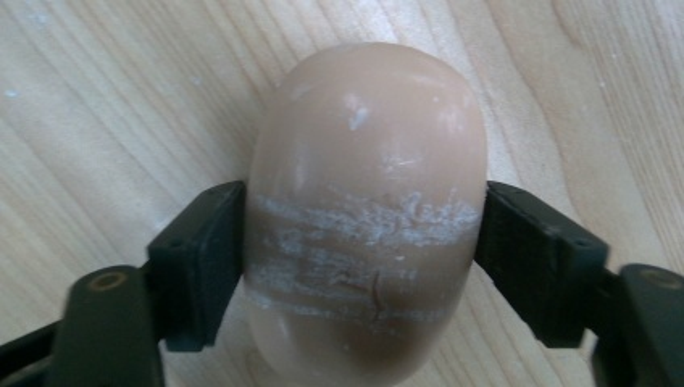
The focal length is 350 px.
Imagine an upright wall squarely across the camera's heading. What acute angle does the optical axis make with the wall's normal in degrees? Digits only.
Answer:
75
